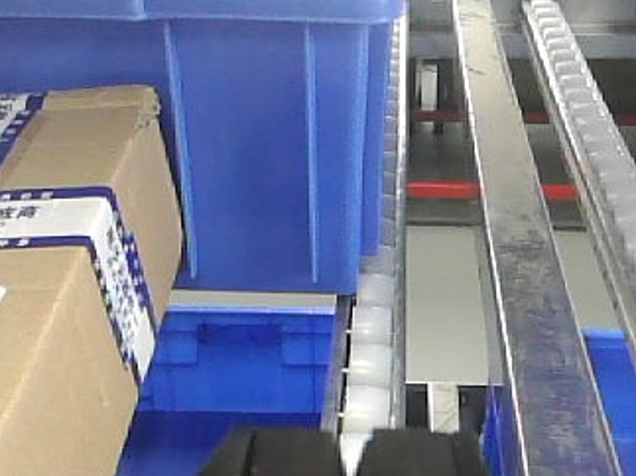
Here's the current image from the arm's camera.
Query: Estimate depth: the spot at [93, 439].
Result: Approx. 36.4 centimetres
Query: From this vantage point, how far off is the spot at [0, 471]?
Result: Approx. 28.5 centimetres
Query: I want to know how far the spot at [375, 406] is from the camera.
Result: Approx. 44.5 centimetres
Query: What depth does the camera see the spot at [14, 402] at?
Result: Approx. 29.8 centimetres
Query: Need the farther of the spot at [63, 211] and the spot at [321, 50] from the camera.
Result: The spot at [321, 50]
